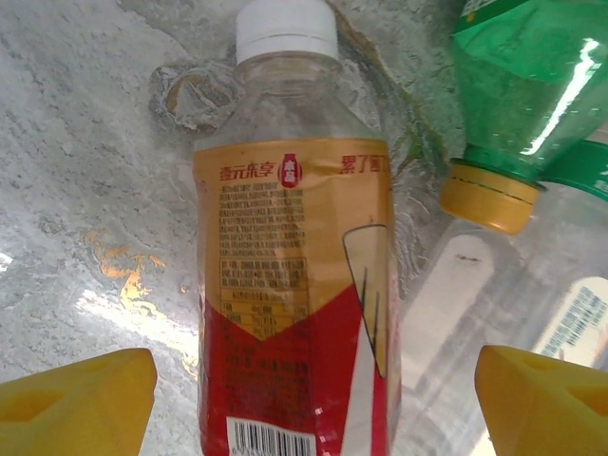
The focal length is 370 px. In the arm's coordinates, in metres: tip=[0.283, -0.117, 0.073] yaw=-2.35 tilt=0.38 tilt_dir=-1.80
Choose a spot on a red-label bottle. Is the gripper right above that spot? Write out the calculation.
Red-label bottle: at (295, 286)
Spot straight below the gripper: (313, 368)
Gap right in the image ≈ -0.004 m
Gap up in the image ≈ 0.023 m
Image right, in the arm's axes = (cos(yaw), sin(yaw)) = (cos(-2.35), sin(-2.35)) = (-0.703, -0.711)
Image up, in the arm's axes = (-sin(yaw), cos(yaw)) = (0.711, -0.703)
Move = gap right × image right + gap up × image up = -0.004 × (-0.703, -0.711) + 0.023 × (0.711, -0.703) = (0.019, -0.013) m
New position = tip + move = (0.283, -0.117) + (0.019, -0.013) = (0.302, -0.130) m
Distance to move = √(0.019² + (-0.013)²) = 0.023 m
Lined up (within 0.02 m)? 0.023 ≥ 0.02, so no
